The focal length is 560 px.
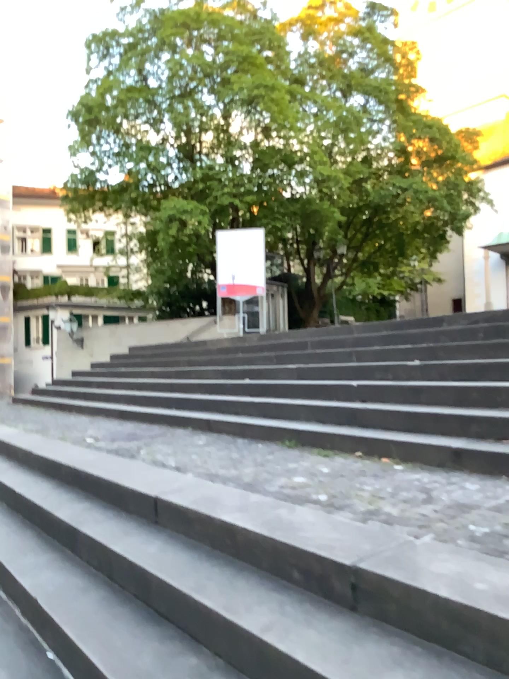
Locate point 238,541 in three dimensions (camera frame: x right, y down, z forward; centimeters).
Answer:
(-6, 82, 221)

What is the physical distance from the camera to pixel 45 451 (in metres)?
4.12

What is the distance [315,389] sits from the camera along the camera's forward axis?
16.2ft

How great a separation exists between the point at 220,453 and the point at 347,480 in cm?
98

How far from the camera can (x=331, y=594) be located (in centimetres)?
183

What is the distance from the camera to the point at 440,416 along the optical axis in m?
3.69

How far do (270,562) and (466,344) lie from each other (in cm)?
289

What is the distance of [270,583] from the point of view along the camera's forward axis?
79.7 inches

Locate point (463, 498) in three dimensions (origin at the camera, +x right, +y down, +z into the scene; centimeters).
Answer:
(95, 75, 253)

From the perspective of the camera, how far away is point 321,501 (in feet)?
7.82

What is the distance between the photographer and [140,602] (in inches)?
91.1

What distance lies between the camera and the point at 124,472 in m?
3.25

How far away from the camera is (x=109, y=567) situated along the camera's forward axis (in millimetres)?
2492

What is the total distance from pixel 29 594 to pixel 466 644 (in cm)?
182

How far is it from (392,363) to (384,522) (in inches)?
105

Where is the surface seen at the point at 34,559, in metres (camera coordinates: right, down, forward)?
(-1.02, 1.06, 2.62)

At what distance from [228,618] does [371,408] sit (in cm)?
262
